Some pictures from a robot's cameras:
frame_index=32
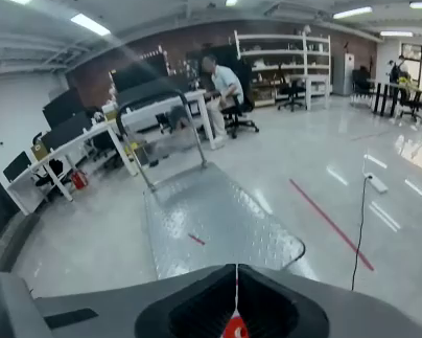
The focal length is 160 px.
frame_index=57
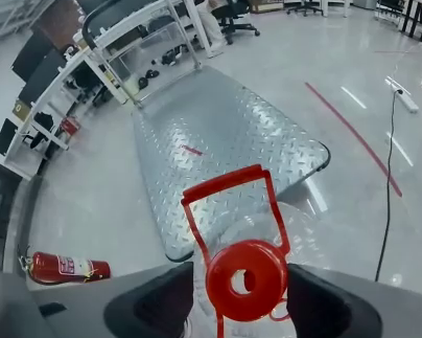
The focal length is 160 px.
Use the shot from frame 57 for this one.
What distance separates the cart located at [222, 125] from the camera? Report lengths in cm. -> About 64.9 cm from the camera.
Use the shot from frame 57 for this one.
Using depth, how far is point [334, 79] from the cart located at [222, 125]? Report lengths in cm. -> approx 93.3 cm
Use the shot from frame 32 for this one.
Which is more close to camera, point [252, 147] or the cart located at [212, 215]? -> The cart located at [212, 215].
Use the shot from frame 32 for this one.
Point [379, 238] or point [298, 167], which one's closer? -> Point [379, 238] is in front.
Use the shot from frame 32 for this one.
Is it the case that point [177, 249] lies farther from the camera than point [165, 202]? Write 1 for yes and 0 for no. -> 0
